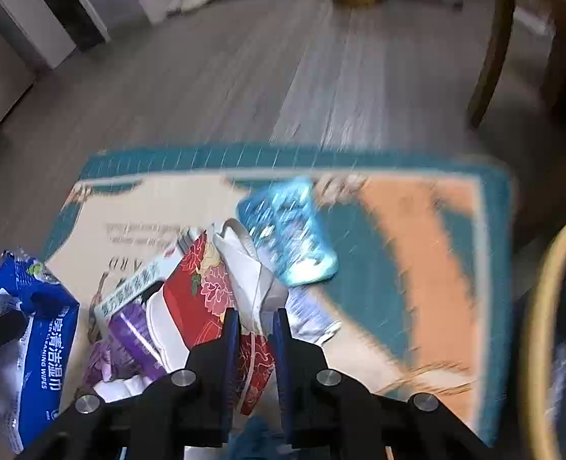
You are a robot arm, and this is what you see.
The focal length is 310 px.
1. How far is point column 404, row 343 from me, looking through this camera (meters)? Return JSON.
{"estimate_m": 0.195}
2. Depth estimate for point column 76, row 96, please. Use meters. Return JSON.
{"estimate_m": 1.152}
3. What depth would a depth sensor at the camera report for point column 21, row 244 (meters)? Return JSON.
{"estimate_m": 0.718}
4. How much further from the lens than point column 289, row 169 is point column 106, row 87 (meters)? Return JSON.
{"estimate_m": 0.786}
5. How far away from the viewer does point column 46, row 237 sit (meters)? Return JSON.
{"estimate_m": 0.692}
